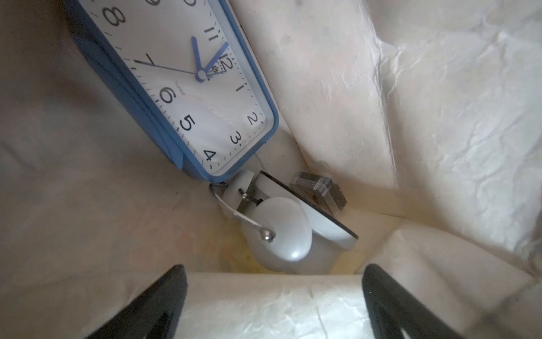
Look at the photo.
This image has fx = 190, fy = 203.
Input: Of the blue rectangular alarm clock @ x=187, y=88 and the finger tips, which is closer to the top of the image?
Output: the blue rectangular alarm clock @ x=187, y=88
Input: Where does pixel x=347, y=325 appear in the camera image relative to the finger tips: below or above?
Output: below
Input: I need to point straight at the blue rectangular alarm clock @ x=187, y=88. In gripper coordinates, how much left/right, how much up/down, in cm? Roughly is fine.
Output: left 7 cm, up 7 cm
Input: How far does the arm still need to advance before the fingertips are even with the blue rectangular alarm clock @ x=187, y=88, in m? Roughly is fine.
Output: ~0.10 m
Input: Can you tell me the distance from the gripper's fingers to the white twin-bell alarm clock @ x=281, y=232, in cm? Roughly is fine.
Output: ~4 cm
